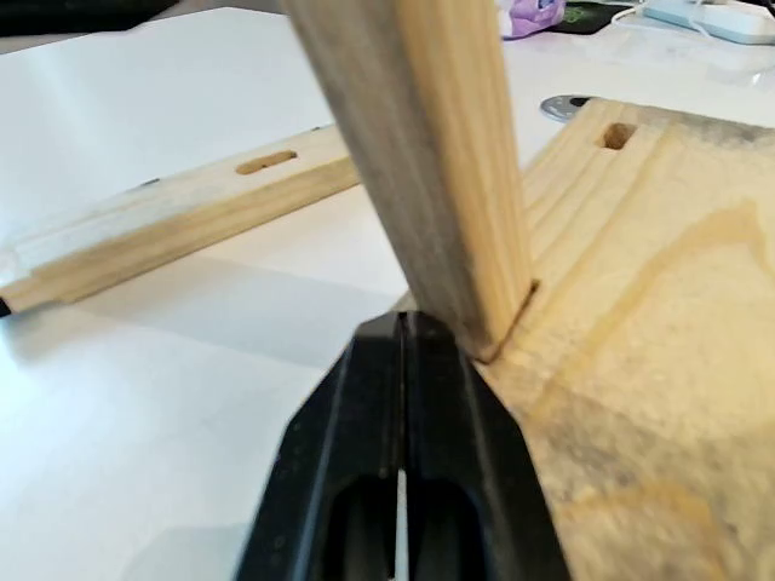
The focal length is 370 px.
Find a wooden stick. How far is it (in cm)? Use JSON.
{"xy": [409, 69], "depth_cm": 5.9}
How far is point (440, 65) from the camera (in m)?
0.06
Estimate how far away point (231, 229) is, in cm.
17.5
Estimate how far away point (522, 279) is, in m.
0.10
